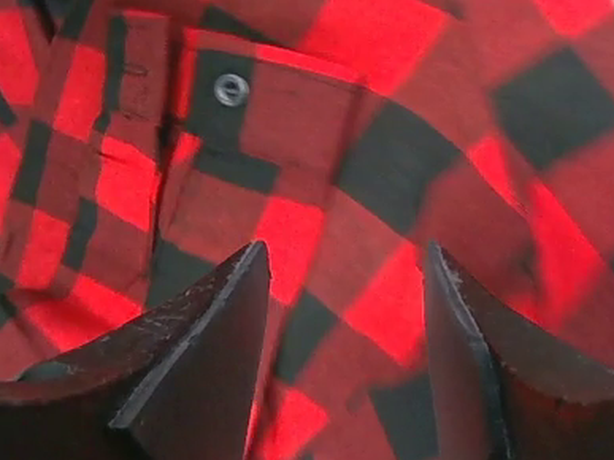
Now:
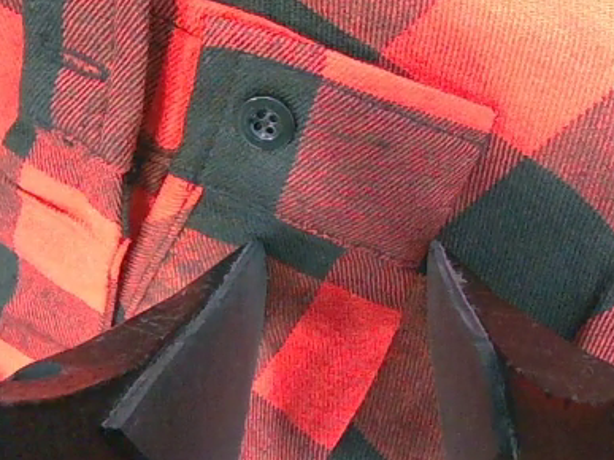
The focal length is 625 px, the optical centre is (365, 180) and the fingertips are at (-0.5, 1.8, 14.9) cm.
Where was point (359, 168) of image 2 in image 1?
[285, 112]
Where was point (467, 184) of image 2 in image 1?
[347, 115]
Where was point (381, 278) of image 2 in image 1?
[306, 185]
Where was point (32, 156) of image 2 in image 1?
[108, 131]
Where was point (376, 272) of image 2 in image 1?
[303, 180]
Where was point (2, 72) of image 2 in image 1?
[93, 86]
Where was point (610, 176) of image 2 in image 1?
[431, 100]
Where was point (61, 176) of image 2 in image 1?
[123, 139]
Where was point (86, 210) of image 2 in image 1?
[137, 157]
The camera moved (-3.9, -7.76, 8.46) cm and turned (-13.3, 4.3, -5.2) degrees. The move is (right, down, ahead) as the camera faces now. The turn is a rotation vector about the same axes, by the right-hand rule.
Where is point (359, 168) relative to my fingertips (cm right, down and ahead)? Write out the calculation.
Same point in image 1: (285, 112)
Lens distortion: small
Without the rotation = (285, 112) rotated by (13.3, -4.3, 5.2) degrees = (245, -53)
Disparity in y = -53 − 168 = -221 px
Pixels from centre = -53 − 180 = -233 px
Depth = (focal length × move down − pixels from centre × move ahead) / disparity = (625 × (-7.76) − (-233) × 8.46) / (-221) = (-4850 − (-1971.18)) / (-221) = -2878.82 / (-221) = 13.0 cm
Right of the camera = (x − centre x) × depth / focal length = (359 − 365) × 13.0 / 625 = -0.1 cm
Down from the camera = (y − centre y) × depth / focal length = (168 − 180) × 13.0 / 625 = -0.2 cm
From the fingertips = (right, down, depth) − fingertips = (-0.1, -0.2, 13.0) − (-0.5, 1.8, 14.9) = (0.4, -2.0, -1.9) cm
Would closing now pinch that exact spot? no
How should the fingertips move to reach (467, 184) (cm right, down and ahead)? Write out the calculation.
Same point in image 1: (347, 115)
Lens distortion: small
Without the rotation = (347, 115) rotated by (13.3, -4.3, 5.2) degrees = (311, -42)
Disparity in y = -42 − 184 = -226 px
Pixels from centre = -42 − 180 = -222 px
Depth = (focal length × move down − pixels from centre × move ahead) / disparity = (625 × (-7.76) − (-222) × 8.46) / (-226) = (-4850 − (-1878.12)) / (-226) = -2971.88 / (-226) = 13.1 cm
Right of the camera = (x − centre x) × depth / focal length = (467 − 365) × 13.1 / 625 = 2.1 cm
Down from the camera = (y − centre y) × depth / focal length = (184 − 180) × 13.1 / 625 = 0.1 cm
From the fingertips = (right, down, depth) − fingertips = (2.1, 0.1, 13.1) − (-0.5, 1.8, 14.9) = (2.6, -1.7, -1.8) cm
Would closing now pinch that exact spot? no
